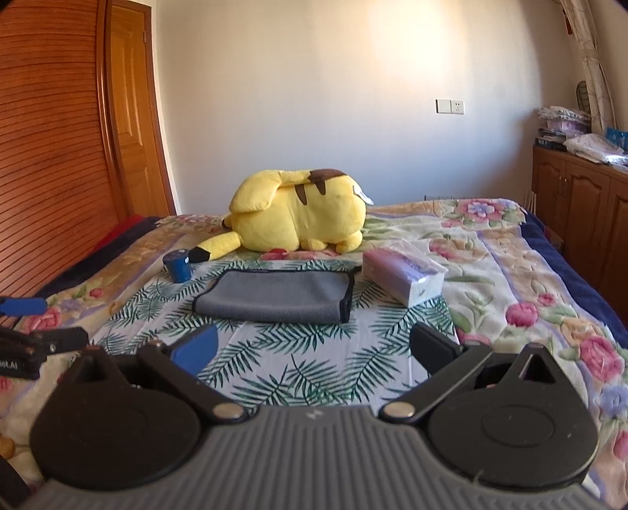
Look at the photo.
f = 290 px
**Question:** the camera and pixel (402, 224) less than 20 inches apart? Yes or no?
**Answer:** No.

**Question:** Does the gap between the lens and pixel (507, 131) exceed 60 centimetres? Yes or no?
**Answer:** Yes.

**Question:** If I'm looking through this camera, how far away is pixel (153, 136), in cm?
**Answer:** 166.1 centimetres.

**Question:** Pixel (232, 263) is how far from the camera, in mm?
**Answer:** 710 millimetres.

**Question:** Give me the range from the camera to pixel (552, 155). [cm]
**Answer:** 112.8 centimetres.

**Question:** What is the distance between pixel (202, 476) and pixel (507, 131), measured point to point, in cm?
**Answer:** 192.6 centimetres.

